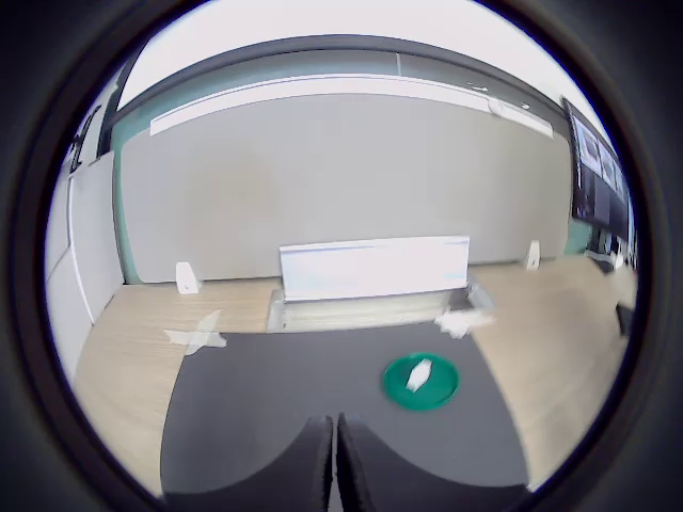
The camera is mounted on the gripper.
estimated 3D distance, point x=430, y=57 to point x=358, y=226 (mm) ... 337
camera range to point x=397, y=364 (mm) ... 327
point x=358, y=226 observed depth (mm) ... 462
